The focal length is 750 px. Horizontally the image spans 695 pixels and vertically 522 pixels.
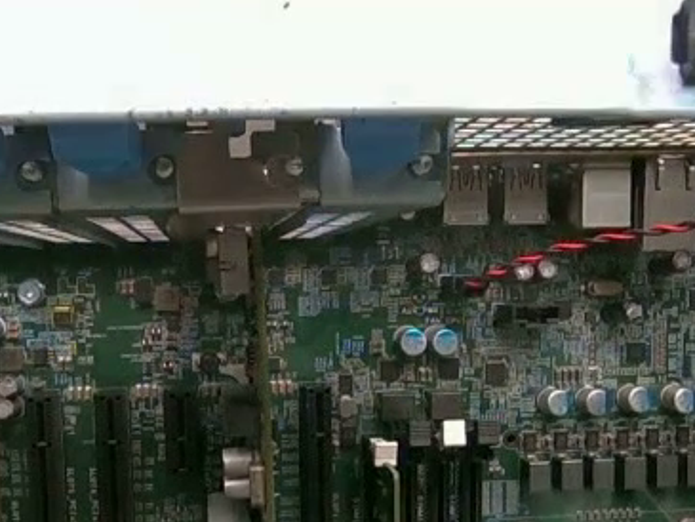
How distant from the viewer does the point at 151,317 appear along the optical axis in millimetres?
221

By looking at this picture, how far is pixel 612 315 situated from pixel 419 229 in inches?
2.68

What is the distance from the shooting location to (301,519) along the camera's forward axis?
0.224m

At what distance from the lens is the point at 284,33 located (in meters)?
0.079

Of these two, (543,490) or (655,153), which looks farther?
(543,490)

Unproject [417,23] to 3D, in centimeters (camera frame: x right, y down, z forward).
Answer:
(0.7, -2.4, 8.2)

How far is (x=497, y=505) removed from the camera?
23.8 centimetres

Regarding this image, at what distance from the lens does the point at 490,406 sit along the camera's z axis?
23.9 cm

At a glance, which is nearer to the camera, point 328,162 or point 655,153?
point 328,162

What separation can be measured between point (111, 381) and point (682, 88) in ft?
0.580

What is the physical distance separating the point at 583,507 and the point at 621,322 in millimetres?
60

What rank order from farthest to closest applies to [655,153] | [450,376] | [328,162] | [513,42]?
[450,376]
[655,153]
[328,162]
[513,42]

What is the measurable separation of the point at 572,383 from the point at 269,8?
19.4 cm

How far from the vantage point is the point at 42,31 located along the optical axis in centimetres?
7.5

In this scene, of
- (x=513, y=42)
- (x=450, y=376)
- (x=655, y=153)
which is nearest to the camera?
(x=513, y=42)

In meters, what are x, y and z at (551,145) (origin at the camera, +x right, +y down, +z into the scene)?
(0.051, -0.029, 0.202)

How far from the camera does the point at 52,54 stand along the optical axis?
75 mm

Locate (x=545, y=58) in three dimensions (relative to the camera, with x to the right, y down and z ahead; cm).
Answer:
(2.1, -2.1, 8.5)

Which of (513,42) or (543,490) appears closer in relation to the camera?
(513,42)

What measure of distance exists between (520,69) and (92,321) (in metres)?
0.167

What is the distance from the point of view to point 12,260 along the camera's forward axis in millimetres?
214

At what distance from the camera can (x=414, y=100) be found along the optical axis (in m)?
0.082

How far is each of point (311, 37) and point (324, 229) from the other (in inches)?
4.08
